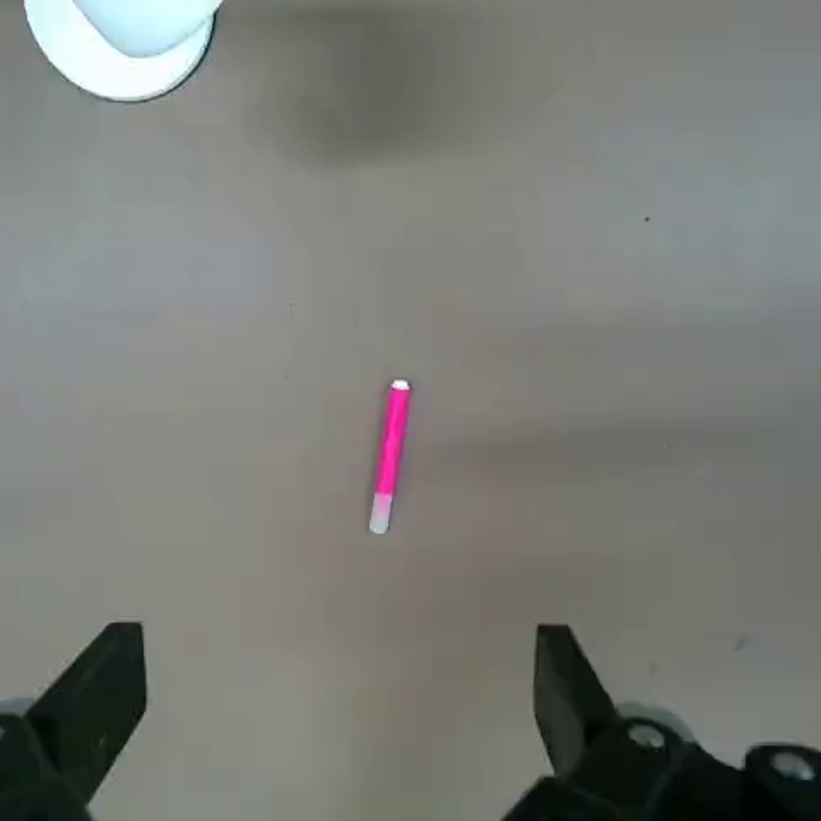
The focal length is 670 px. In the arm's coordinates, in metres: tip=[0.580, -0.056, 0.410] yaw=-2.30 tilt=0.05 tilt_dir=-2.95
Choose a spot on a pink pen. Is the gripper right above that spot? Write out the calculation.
Pink pen: at (397, 418)
Going straight down, the gripper lands at: (358, 404)
Offset right in the image ≈ 0.032 m
Offset up in the image ≈ -0.010 m
Image right, in the arm's axes = (cos(yaw), sin(yaw)) = (cos(-2.30), sin(-2.30)) = (-0.666, -0.746)
Image up, in the arm's axes = (-sin(yaw), cos(yaw)) = (0.746, -0.666)
Move = offset right × image right + offset up × image up = 0.032 × (-0.666, -0.746) + (-0.010) × (0.746, -0.666) = (-0.029, -0.017) m
Target = tip + move = (0.580, -0.056) + (-0.029, -0.017) = (0.551, -0.073) m
Distance to move = √((-0.029)² + (-0.017)²) = 0.034 m
Lined up (within 0.02 m)? 0.034 ≥ 0.02, so no
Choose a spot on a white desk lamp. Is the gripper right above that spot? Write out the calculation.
White desk lamp: at (124, 50)
Going straight down, the gripper lands at: (358, 404)
Offset right in the image ≈ -0.096 m
Offset up in the image ≈ 0.188 m
Image right, in the arm's axes = (cos(yaw), sin(yaw)) = (cos(-2.30), sin(-2.30)) = (-0.666, -0.746)
Image up, in the arm's axes = (-sin(yaw), cos(yaw)) = (0.746, -0.666)
Move = offset right × image right + offset up × image up = -0.096 × (-0.666, -0.746) + 0.188 × (0.746, -0.666) = (0.204, -0.054) m
Target = tip + move = (0.580, -0.056) + (0.204, -0.054) = (0.784, -0.110) m
Distance to move = √(0.204² + (-0.054)²) = 0.211 m
Lined up (within 0.02 m)? 0.211 ≥ 0.02, so no
